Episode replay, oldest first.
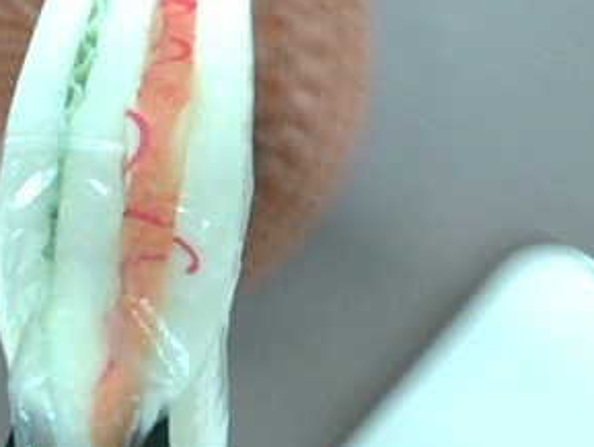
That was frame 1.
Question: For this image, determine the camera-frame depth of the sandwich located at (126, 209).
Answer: 147 mm

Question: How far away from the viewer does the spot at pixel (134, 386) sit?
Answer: 134 mm

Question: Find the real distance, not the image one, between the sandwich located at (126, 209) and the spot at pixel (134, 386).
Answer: 33 mm

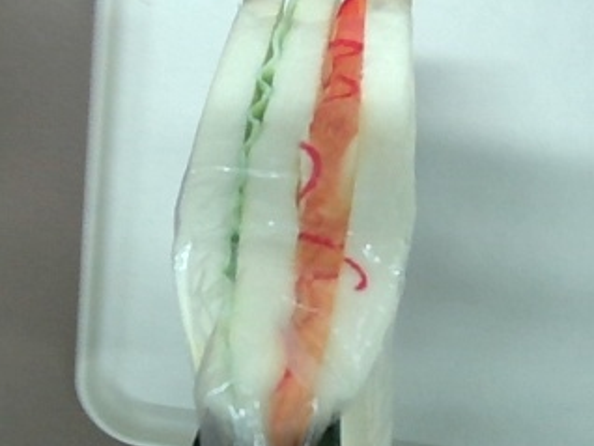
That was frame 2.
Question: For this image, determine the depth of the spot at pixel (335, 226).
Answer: 151 mm

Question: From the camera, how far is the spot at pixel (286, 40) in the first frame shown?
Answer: 409 mm

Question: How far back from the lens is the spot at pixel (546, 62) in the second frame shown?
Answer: 307 mm

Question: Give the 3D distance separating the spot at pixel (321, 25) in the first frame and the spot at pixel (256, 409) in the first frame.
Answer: 231 mm

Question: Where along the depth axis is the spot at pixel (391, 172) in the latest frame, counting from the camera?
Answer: 158 mm

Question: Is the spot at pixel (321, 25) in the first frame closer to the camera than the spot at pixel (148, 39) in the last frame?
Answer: No

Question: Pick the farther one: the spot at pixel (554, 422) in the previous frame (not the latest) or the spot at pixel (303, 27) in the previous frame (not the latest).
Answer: The spot at pixel (554, 422) in the previous frame (not the latest)

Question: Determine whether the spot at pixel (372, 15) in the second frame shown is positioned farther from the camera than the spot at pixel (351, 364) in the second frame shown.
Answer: Yes

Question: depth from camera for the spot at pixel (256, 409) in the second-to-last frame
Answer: 488 mm

